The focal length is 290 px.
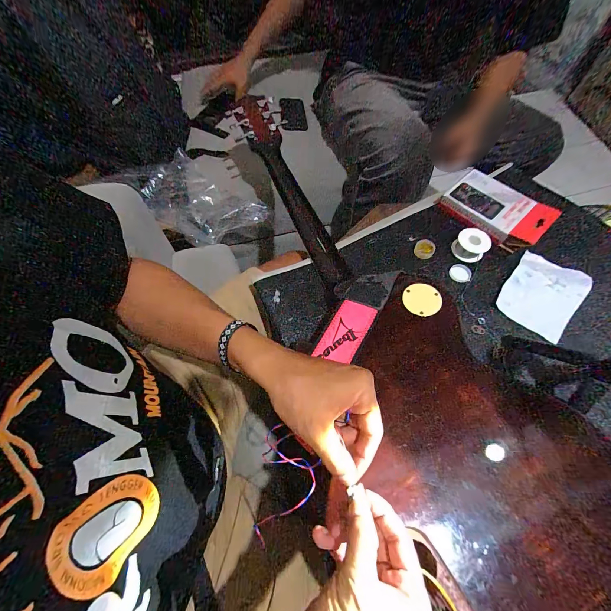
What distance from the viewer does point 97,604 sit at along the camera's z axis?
0.176 meters

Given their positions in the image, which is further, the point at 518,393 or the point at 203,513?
the point at 518,393

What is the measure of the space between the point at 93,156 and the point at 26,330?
1.714 feet

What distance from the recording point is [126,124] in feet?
2.003

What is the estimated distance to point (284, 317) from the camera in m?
0.450

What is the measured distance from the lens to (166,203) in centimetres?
72.7

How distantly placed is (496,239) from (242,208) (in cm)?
55.6

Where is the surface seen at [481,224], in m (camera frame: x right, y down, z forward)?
(0.314, -0.145, 0.511)

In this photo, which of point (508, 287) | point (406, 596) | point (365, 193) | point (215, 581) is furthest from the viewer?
point (365, 193)

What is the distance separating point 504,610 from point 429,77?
648 mm

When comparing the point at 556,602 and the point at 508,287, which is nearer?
the point at 556,602

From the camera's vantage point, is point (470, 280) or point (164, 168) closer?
point (470, 280)

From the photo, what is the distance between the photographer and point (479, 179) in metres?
0.562

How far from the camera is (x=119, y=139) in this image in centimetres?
64.5

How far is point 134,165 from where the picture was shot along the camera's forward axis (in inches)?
27.35

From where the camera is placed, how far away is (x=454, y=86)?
1.559 ft

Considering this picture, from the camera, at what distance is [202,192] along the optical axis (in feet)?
2.410

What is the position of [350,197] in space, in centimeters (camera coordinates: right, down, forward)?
(11.0, -26.4, 69.9)

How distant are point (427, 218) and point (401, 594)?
527 millimetres

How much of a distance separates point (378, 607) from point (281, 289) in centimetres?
37.1

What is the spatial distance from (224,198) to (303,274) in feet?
1.322

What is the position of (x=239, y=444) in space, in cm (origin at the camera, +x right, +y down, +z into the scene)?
(-11.6, 24.6, 50.4)

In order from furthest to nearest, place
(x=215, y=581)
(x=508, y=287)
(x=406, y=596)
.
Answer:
(x=508, y=287) > (x=215, y=581) > (x=406, y=596)
